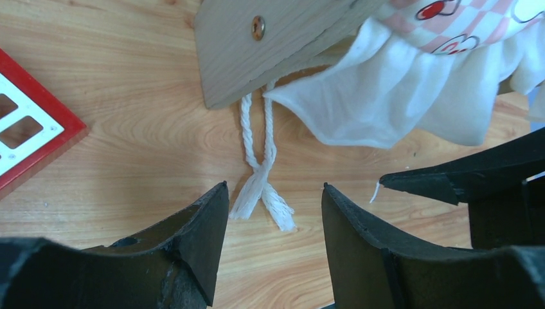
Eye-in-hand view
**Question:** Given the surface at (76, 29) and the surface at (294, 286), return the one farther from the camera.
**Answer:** the surface at (294, 286)

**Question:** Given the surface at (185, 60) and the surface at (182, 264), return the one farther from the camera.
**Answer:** the surface at (185, 60)

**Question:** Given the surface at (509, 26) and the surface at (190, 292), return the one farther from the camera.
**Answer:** the surface at (509, 26)

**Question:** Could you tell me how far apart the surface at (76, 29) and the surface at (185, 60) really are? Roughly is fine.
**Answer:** 0.07m

